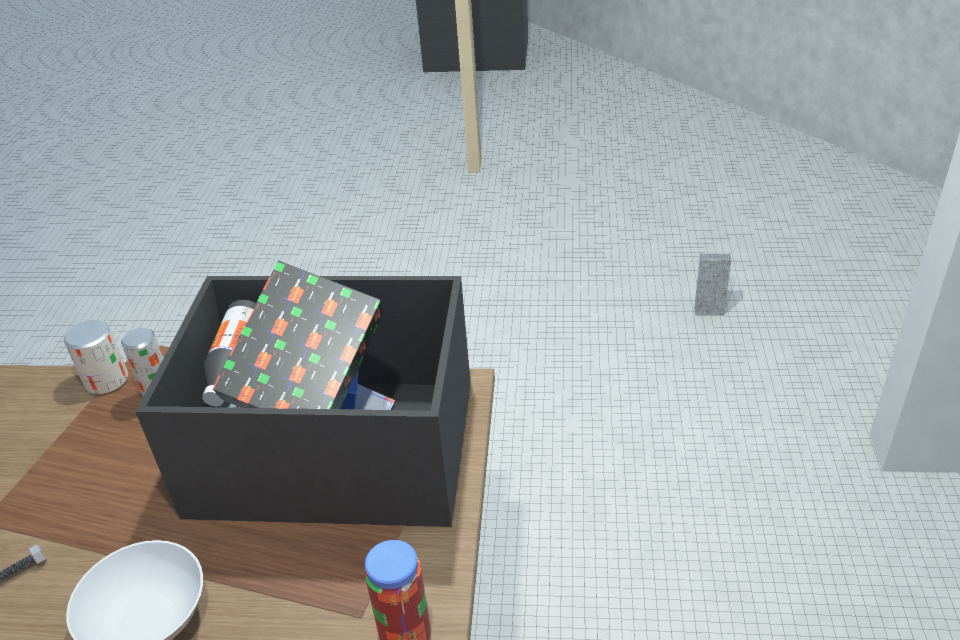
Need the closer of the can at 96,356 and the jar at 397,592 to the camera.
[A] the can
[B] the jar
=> B
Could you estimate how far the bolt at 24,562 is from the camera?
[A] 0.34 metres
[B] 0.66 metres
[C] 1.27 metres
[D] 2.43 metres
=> C
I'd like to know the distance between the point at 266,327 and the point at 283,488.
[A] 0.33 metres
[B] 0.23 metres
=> B
